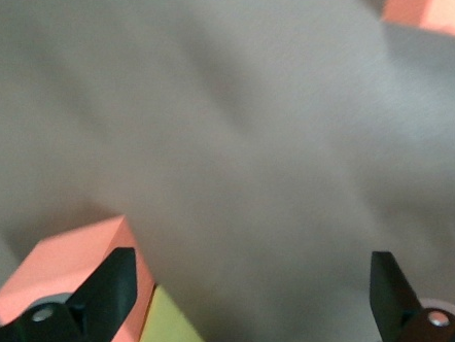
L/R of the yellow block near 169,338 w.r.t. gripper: Left.
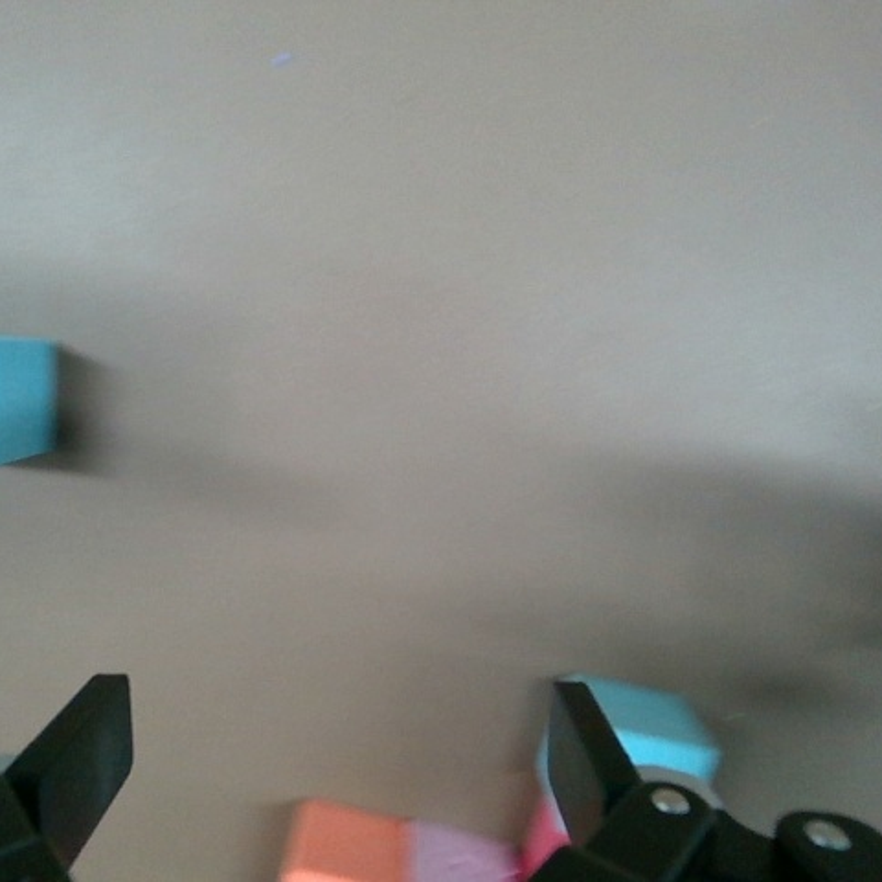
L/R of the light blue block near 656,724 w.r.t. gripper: Right.
